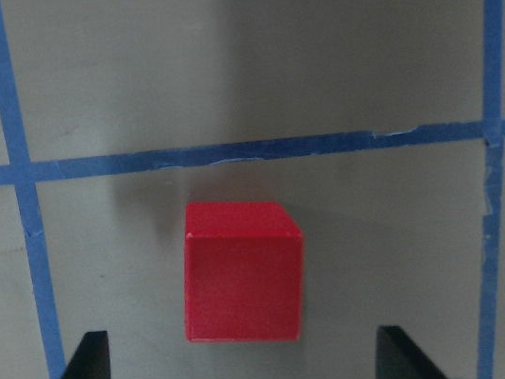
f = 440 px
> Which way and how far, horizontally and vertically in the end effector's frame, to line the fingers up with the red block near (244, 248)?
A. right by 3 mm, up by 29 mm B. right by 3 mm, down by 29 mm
A
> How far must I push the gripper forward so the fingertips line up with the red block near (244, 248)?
19 mm
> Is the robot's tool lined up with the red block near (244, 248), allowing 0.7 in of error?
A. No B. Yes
A
